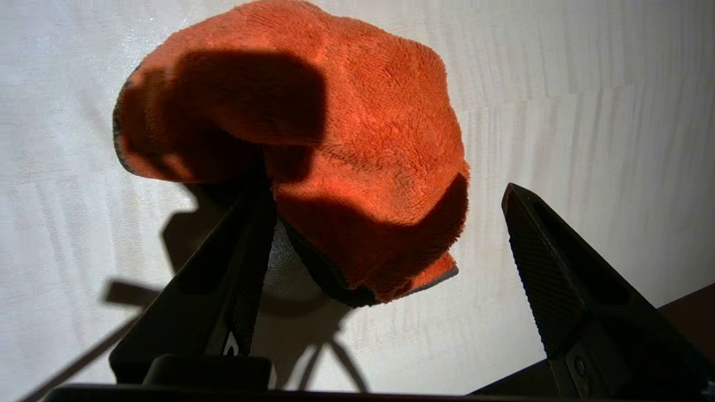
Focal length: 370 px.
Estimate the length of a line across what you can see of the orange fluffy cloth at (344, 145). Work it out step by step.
Actual span ≈ 13.3 cm
Edges: (160, 44), (466, 212)
Span in pixels = √((466 − 160)² + (212 − 44)²) = 349 px
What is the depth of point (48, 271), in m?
0.157
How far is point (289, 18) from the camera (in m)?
0.128
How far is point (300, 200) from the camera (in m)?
0.145
